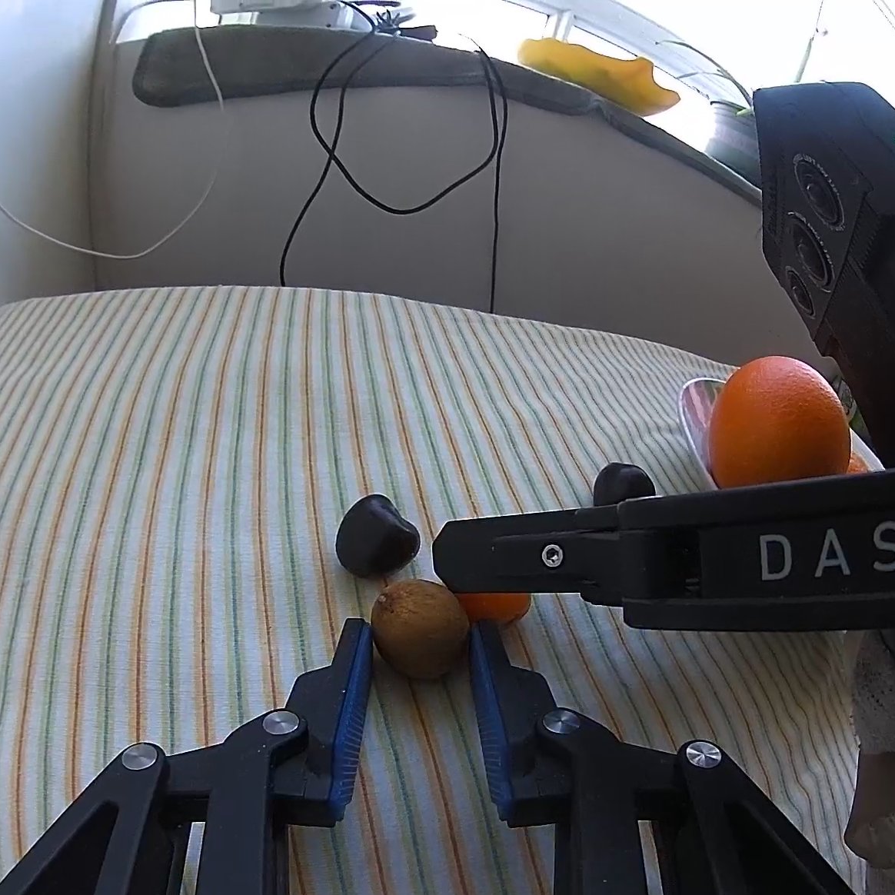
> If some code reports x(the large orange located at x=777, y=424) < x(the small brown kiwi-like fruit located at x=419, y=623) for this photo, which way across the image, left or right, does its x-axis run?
left
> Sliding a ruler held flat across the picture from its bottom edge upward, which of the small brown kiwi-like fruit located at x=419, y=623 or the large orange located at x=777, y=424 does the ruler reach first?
the small brown kiwi-like fruit
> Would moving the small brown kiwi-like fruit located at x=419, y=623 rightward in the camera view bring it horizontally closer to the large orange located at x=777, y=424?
yes
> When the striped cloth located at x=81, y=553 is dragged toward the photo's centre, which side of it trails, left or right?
left
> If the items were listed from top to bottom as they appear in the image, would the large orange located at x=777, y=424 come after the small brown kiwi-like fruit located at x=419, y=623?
no
